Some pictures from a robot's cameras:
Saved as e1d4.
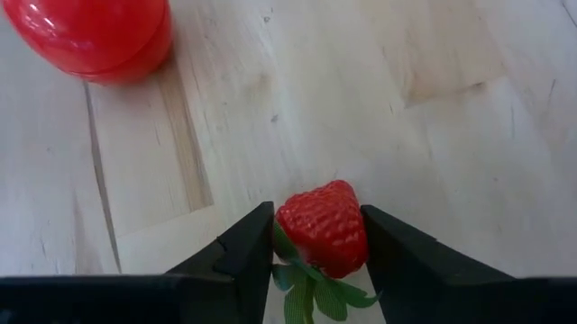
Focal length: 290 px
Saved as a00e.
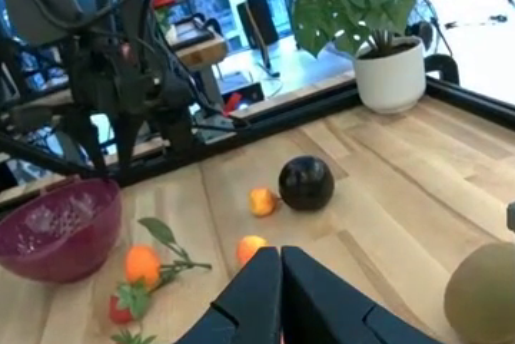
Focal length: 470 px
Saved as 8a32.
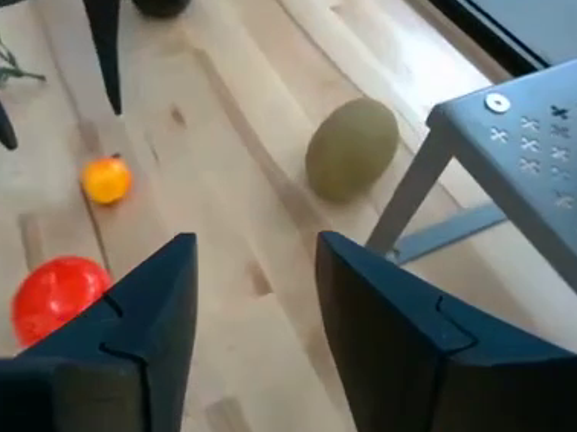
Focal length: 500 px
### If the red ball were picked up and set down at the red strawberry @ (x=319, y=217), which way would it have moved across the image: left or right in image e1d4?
right

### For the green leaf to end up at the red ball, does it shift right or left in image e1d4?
left

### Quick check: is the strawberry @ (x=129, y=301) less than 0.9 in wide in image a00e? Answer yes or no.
no

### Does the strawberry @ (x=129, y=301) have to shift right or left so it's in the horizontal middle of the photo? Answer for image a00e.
right

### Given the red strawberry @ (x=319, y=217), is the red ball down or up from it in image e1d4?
up

